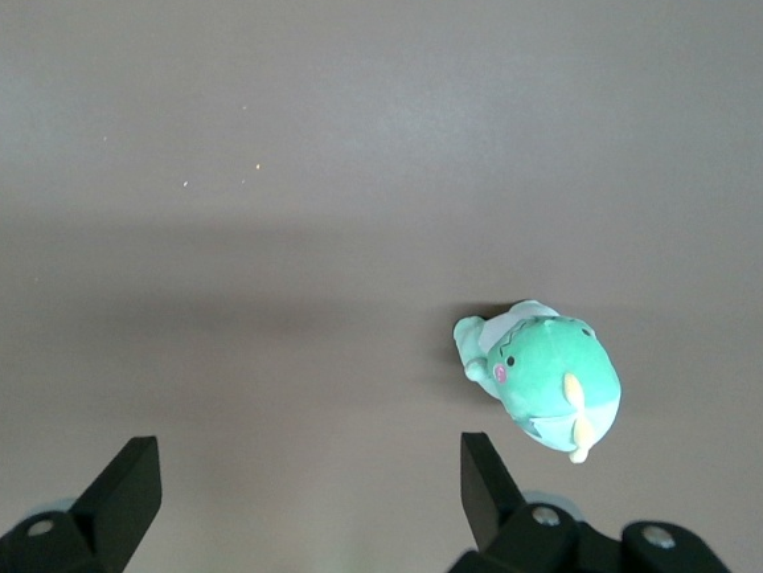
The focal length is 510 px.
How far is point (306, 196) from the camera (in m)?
0.557
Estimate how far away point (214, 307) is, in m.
0.579
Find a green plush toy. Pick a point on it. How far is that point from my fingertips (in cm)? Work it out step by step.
Where the fingertips would meet: pixel (310, 443), depth ≈ 16.4 cm
Green plush toy: pixel (542, 377), depth ≈ 40.6 cm
Forward = object depth − fingertip depth = 40.6 − 16.4 = 24.2 cm
Right of the fingertips ≈ 16.9 cm
Down from the fingertips ≈ 3.6 cm
Distance = √(forward² + right² + down²) = √(24.2² + 16.9² + 3.6²) = 29.7 cm
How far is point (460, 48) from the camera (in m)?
0.527
